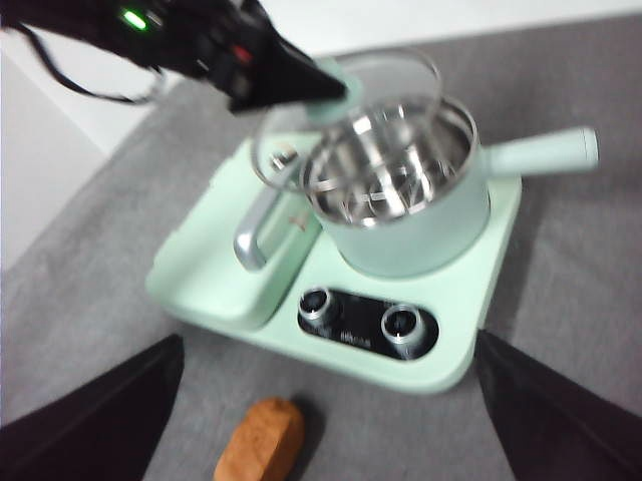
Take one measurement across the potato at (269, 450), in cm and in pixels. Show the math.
Actual size ≈ 6.0 cm
Opposite edges: (234, 431), (294, 464)
Apparent size = √((294 - 234)² + (464 - 431)²) = 68 px
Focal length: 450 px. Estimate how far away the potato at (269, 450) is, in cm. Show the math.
Distance = focal length × actual size / apparent size = 450 × 6.0 / 68 = 39.7 cm
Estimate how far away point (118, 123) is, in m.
1.316
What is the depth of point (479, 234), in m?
0.399
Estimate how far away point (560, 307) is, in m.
0.392
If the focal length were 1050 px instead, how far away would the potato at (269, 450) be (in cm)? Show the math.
Distance = focal length × actual size / apparent size = 1050 × 6.0 / 68 = 92.6 cm
